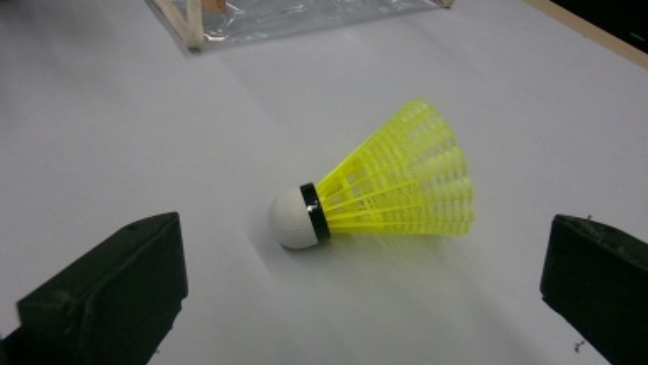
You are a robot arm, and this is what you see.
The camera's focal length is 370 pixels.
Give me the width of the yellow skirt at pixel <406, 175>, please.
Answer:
My estimate is 5.3 centimetres.
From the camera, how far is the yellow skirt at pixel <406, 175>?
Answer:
14.2 centimetres or so.
